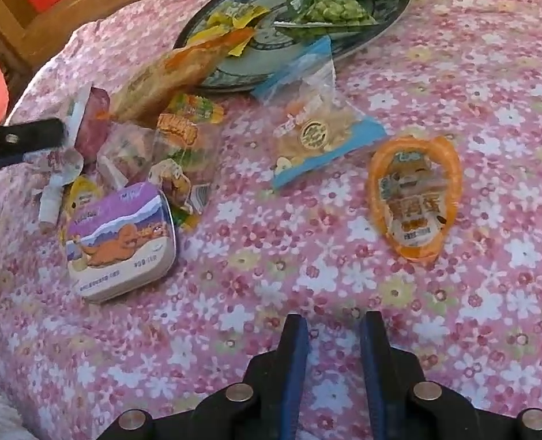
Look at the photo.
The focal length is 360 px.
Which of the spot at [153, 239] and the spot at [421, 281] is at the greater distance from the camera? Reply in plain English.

The spot at [153, 239] is further away.

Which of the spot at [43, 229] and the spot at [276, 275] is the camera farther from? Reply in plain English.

Farther: the spot at [43, 229]

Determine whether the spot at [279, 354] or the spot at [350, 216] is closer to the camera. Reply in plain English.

The spot at [279, 354], by the look of it.

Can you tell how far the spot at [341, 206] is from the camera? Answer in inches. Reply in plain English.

The depth is 5.4 inches.

